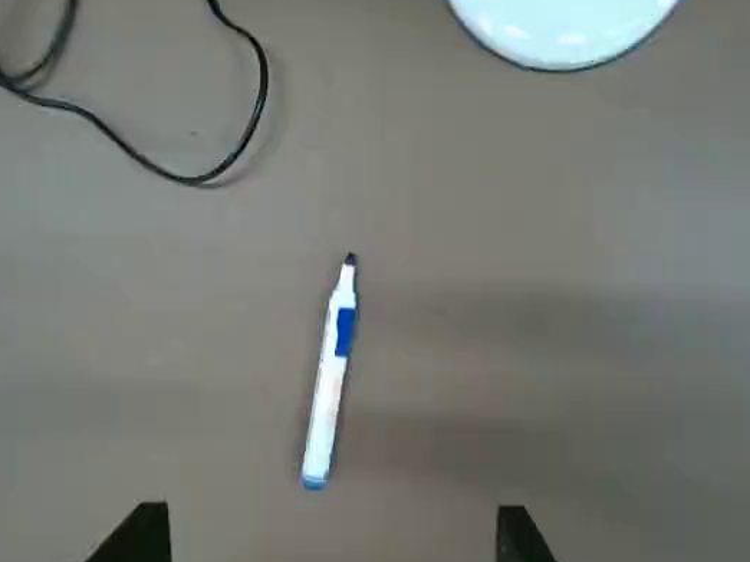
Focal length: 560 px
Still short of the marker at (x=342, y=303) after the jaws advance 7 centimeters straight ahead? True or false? True
